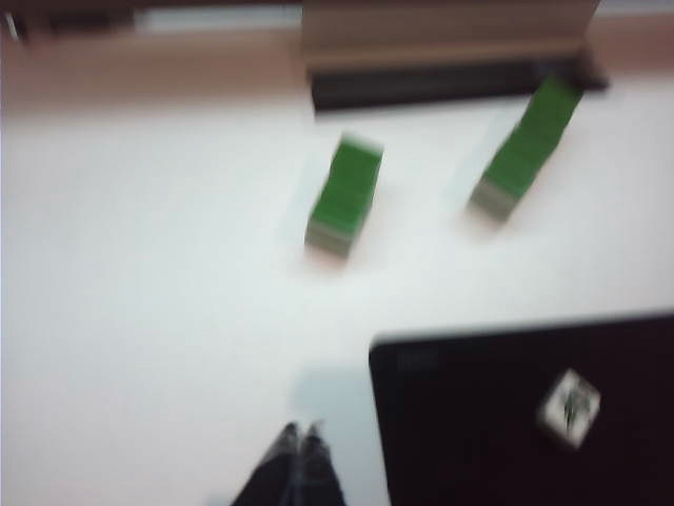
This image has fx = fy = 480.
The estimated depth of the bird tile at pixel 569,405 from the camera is thirty-nine centimetres.
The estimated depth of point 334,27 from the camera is fifty-five centimetres.
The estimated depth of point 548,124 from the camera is fifty centimetres.
